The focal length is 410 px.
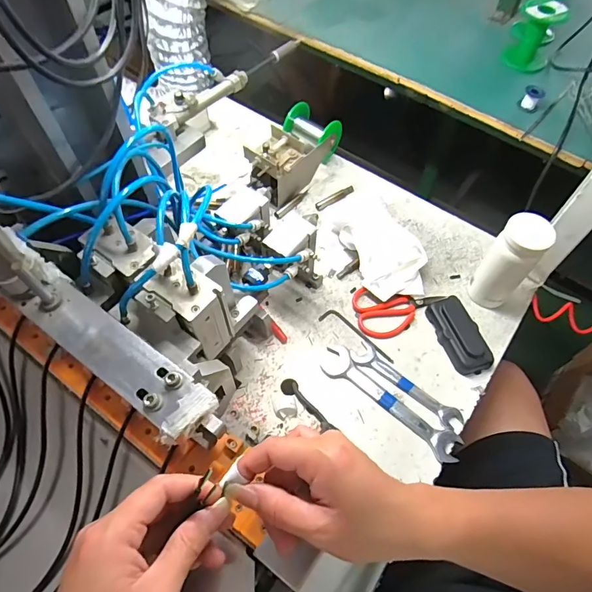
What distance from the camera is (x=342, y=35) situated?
709 mm

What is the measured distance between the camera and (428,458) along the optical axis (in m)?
0.469

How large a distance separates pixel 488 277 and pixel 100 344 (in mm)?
459

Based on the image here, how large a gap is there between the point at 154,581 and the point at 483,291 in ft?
1.623

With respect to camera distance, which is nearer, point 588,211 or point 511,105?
point 588,211

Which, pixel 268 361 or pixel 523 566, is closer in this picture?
pixel 523 566

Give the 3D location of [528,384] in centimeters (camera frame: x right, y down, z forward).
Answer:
(36.7, 14.0, 63.6)

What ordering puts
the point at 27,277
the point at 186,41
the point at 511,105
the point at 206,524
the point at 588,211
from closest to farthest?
the point at 206,524
the point at 27,277
the point at 588,211
the point at 511,105
the point at 186,41

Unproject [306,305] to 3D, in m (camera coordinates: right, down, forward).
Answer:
(0.015, 0.014, 0.578)

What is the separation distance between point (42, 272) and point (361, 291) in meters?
0.377

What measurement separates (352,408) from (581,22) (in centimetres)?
70.8

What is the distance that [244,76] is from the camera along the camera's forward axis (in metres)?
0.609

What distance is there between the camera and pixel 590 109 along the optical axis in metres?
0.586

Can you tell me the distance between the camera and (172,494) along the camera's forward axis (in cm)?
26.4

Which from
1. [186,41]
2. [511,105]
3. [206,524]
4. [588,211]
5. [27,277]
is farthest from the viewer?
[186,41]

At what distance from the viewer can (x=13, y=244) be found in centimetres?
30.9

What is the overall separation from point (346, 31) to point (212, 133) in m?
0.284

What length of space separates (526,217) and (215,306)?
0.372 m

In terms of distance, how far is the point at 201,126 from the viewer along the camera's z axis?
0.744 m

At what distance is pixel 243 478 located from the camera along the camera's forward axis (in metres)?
0.278

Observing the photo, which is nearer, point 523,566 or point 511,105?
point 523,566

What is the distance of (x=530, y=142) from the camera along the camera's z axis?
55.6 cm

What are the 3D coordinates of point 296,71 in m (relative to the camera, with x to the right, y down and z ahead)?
(0.003, -0.847, 1.605)
